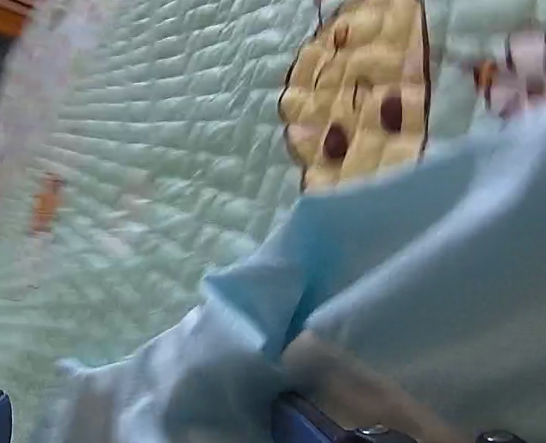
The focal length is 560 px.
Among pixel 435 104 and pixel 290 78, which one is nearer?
pixel 435 104

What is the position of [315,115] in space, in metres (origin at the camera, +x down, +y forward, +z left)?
(-0.037, 0.201, -0.016)

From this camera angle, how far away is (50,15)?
101.9cm

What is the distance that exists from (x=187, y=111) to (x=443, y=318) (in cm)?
20.6

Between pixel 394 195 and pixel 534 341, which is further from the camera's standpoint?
pixel 394 195

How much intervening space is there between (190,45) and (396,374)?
0.829 ft

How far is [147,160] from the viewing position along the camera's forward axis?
32.4cm

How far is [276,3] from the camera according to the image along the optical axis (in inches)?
9.88

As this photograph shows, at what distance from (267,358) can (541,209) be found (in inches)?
3.17

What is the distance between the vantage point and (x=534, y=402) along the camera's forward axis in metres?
0.10

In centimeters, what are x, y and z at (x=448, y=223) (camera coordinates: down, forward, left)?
(0.0, 13.0, -4.2)

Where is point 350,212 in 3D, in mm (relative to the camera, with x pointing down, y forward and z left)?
(-3, 154, -21)

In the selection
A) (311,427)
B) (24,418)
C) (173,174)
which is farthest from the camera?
(24,418)

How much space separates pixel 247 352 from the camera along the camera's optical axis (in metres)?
0.15

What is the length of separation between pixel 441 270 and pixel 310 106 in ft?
0.32

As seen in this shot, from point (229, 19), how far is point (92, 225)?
0.17 meters

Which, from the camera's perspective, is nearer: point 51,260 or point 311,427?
point 311,427

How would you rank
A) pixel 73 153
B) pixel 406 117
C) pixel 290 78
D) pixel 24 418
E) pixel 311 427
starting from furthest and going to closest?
pixel 73 153 > pixel 24 418 > pixel 290 78 > pixel 406 117 > pixel 311 427

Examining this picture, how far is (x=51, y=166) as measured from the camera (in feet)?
1.78

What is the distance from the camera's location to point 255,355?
0.15 metres

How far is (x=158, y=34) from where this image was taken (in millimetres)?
384

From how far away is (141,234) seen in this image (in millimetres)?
295

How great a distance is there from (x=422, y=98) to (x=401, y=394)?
81 mm
